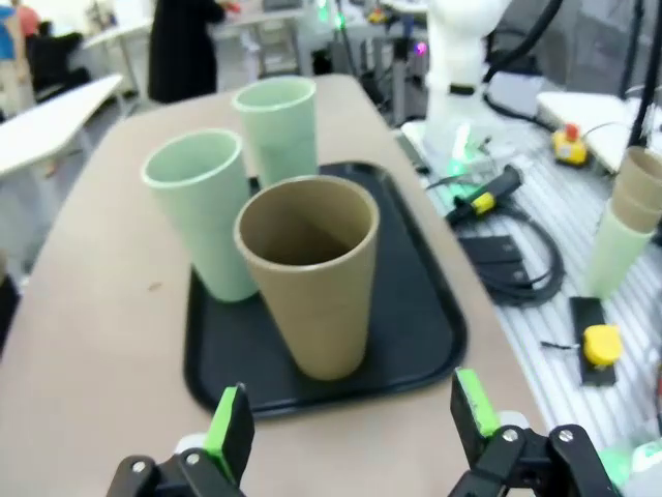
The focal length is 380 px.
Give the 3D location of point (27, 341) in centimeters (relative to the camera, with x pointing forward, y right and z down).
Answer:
(36.2, -38.6, 11.0)

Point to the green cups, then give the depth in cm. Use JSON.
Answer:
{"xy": [202, 212], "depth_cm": 28.4}

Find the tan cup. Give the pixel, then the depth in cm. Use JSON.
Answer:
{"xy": [311, 273], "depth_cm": 19.7}

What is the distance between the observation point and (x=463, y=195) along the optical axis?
0.715 meters

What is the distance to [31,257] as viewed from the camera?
119.6 cm

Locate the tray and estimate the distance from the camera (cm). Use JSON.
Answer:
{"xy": [414, 312], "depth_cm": 35.8}

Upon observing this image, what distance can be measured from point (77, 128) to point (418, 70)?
263.1 centimetres

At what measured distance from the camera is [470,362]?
1.030ft

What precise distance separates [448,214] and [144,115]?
0.722 m

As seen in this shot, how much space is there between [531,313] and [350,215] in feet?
1.314

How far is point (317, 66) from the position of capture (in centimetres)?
213.6

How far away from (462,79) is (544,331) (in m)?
0.493

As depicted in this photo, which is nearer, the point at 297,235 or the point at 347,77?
the point at 297,235

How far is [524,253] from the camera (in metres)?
0.592

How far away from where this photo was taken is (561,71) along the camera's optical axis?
2817 mm

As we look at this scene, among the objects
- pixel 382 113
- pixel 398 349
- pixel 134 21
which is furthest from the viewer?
pixel 134 21

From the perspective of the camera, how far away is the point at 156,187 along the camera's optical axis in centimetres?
26.4

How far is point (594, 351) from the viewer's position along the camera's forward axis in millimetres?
412

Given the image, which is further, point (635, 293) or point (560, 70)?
point (560, 70)

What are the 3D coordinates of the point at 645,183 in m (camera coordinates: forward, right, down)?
(0.345, 0.396, -0.089)
